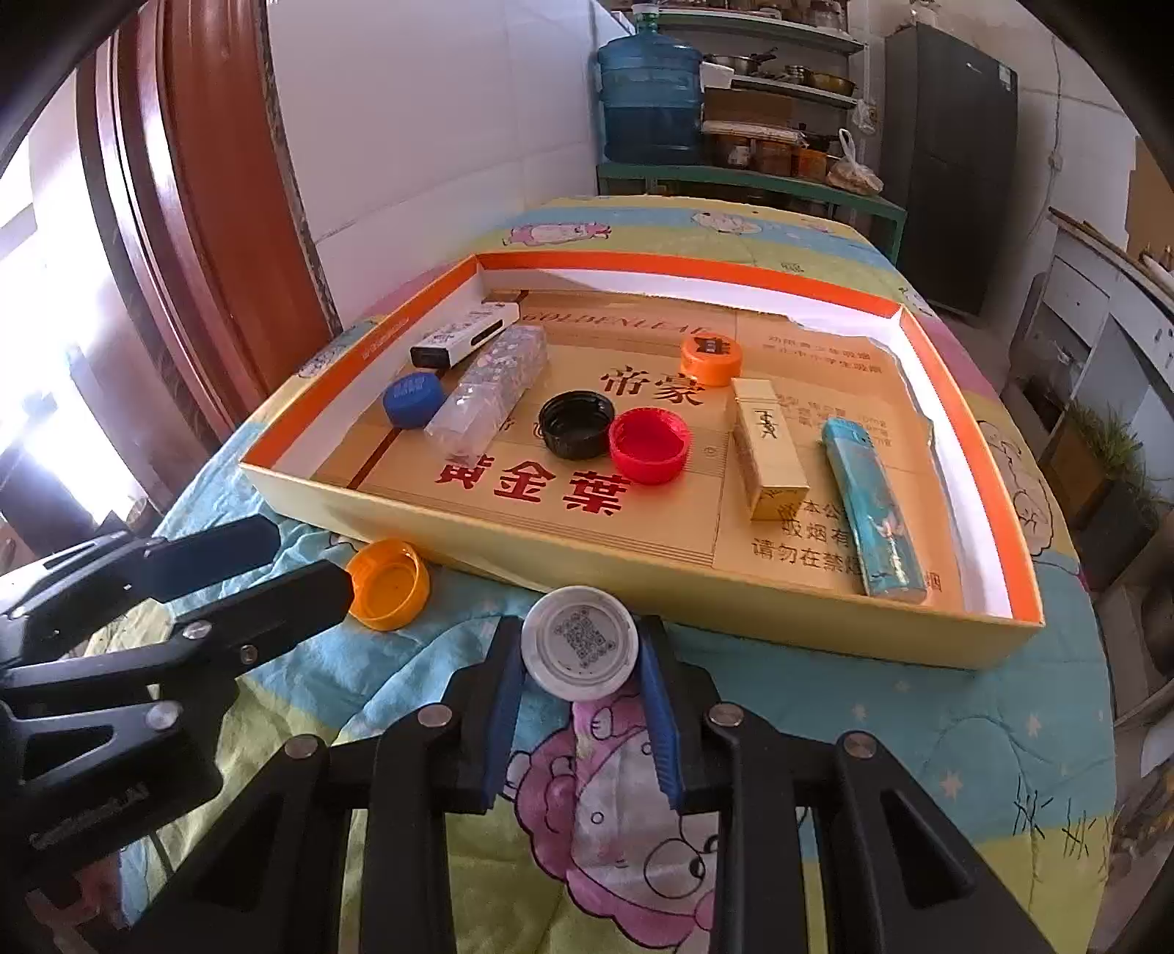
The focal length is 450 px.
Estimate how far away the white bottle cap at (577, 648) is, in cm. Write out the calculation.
Actual size ≈ 3.0 cm
Edge pixels: (560, 699), (597, 589)
Apparent size = √((597 − 560)² + (699 − 589)²) = 116 px
Depth = focal length × actual size / apparent size = 450 × 3.0 / 116 = 11.6 cm
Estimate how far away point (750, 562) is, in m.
0.14
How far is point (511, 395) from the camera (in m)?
0.19
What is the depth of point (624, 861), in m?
0.09
